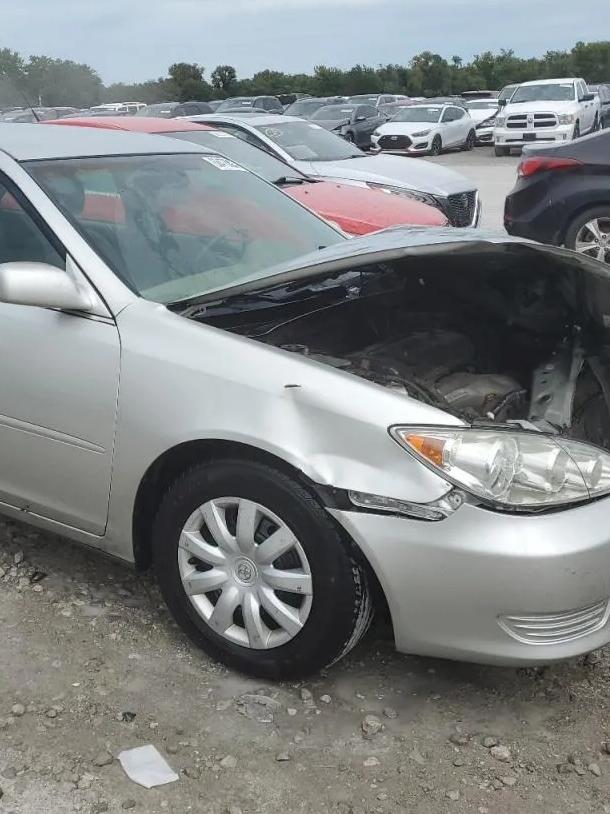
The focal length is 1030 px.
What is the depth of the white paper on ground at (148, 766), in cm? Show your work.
Opposite edges: (117, 756), (178, 779)
Physical span ≈ 17.2 cm
Span in pixels = √((178 - 117)² + (779 - 756)²) = 65 px
Distance = focal length · physical span / span in pixels = 1030 · 17.2 / 65 = 272.6 cm
